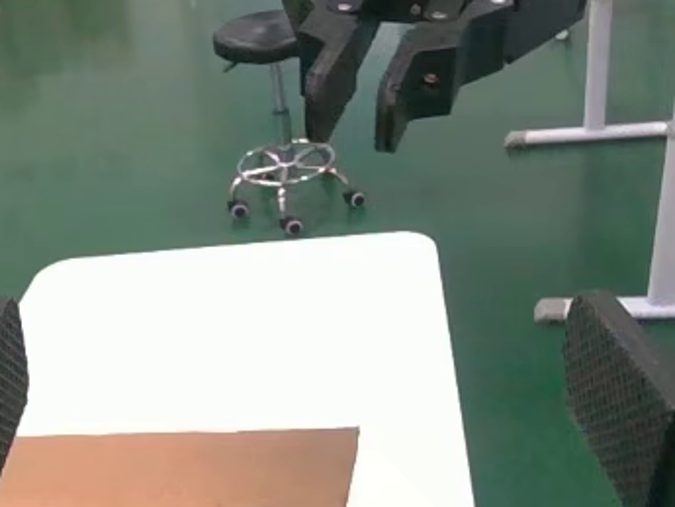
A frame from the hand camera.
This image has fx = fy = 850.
the spot at pixel (617, 345) to the spot at pixel (206, 104) dist (metres): 3.38
the spot at pixel (206, 104) depth beyond the spot at pixel (194, 329) (metres): 2.37
larger camera distance the spot at pixel (617, 345) or the spot at pixel (636, 261): spot at pixel (636, 261)
